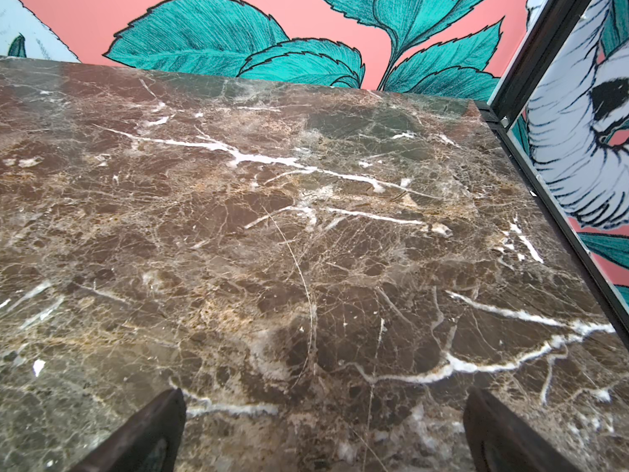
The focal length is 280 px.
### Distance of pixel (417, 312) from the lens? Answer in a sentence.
From the viewpoint of this photo, pixel (417, 312) is 19.0 centimeters away.

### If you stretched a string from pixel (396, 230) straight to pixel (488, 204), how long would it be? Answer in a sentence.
The estimated distance from pixel (488, 204) to pixel (396, 230) is 10.3 centimeters.

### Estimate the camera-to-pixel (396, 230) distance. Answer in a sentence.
The camera sees pixel (396, 230) at a depth of 23.3 centimeters.

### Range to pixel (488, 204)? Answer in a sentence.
In camera coordinates, pixel (488, 204) has a depth of 26.2 centimeters.

